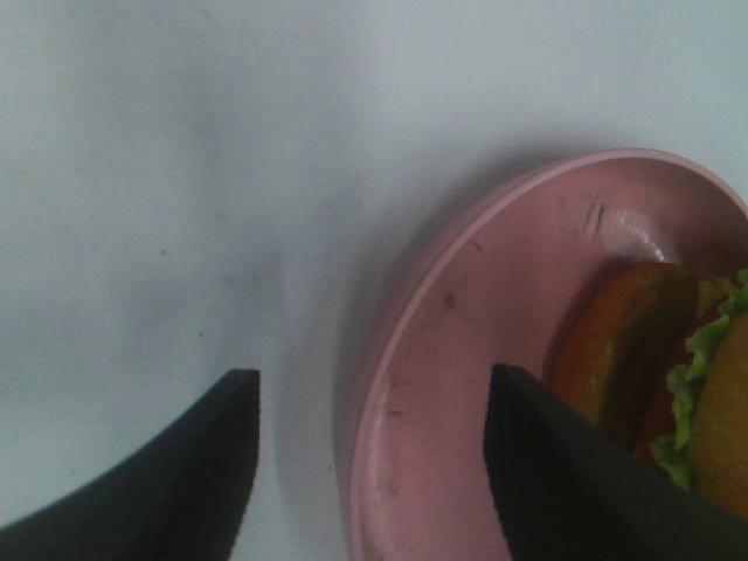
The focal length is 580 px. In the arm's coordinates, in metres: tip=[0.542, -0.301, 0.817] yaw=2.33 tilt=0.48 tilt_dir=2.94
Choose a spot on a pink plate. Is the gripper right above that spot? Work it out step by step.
Pink plate: pixel (624, 203)
Going straight down, the gripper lands at: (308, 356)
Offset right in the picture: about 0.116 m
Offset up in the picture: about 0.042 m
Picture right, in the arm's axes = (cos(yaw), sin(yaw)) = (cos(2.33), sin(2.33)) = (-0.688, 0.725)
Picture up, in the arm's axes = (-sin(yaw), cos(yaw)) = (-0.725, -0.688)
Move = offset right * picture right + offset up * picture up = 0.116 * (-0.688, 0.725) + 0.042 * (-0.725, -0.688) = (-0.110, 0.055) m
Goal = tip + move = (0.542, -0.301) + (-0.110, 0.055) = (0.432, -0.246) m
Length of the move = sqrt((-0.110)^2 + 0.055^2) = 0.123 m
Lined up (within 0.02 m)? 0.123 >= 0.02, so no
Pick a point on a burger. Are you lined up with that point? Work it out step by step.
Burger: pixel (650, 365)
Going straight down, the gripper lands at: (308, 356)
Offset right in the picture: about 0.116 m
Offset up in the picture: about -0.012 m
Picture right, in the arm's axes = (cos(yaw), sin(yaw)) = (cos(2.33), sin(2.33)) = (-0.688, 0.725)
Picture up, in the arm's axes = (-sin(yaw), cos(yaw)) = (-0.725, -0.688)
Move = offset right * picture right + offset up * picture up = 0.116 * (-0.688, 0.725) + (-0.012) * (-0.725, -0.688) = (-0.071, 0.092) m
Goal = tip + move = (0.542, -0.301) + (-0.071, 0.092) = (0.471, -0.209) m
Length of the move = sqrt((-0.071)^2 + 0.092^2) = 0.116 m
Lined up (within 0.02 m)? 0.116 >= 0.02, so no
